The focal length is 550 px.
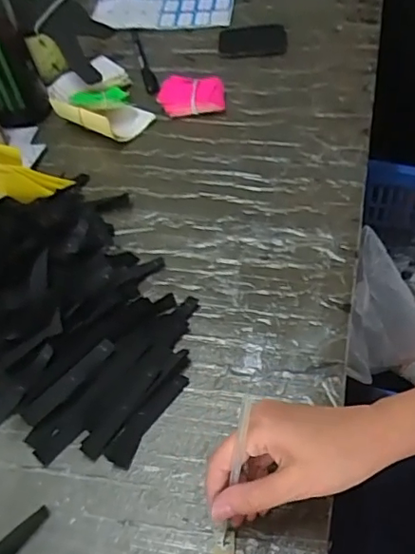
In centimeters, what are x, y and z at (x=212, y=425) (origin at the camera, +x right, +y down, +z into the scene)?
(0.4, 12.1, 42.5)

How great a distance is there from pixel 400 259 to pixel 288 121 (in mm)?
307

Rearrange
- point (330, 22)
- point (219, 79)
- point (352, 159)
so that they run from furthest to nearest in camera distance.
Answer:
1. point (330, 22)
2. point (219, 79)
3. point (352, 159)

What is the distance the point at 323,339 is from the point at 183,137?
320mm

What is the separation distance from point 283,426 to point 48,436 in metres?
0.208

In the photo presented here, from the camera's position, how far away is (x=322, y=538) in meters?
0.356

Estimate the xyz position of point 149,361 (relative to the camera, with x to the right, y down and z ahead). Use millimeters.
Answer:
(-48, 75, 457)

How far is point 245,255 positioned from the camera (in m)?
0.542

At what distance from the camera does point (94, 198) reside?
62.0 cm

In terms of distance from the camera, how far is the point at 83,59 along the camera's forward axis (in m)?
0.742

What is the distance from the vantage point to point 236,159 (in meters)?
0.638

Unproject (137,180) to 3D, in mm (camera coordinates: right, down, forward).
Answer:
(-74, -96, 635)

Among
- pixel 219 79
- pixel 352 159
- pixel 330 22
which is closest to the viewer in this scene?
pixel 352 159

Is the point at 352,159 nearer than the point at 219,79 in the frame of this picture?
Yes

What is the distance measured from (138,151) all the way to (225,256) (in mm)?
195

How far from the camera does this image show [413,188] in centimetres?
86.4

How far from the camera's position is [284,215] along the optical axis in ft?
1.881

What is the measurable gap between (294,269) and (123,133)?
287mm

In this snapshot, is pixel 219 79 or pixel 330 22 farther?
pixel 330 22

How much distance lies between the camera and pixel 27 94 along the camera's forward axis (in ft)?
2.338

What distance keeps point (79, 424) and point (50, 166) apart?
343 millimetres

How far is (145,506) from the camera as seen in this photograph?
15.28 inches
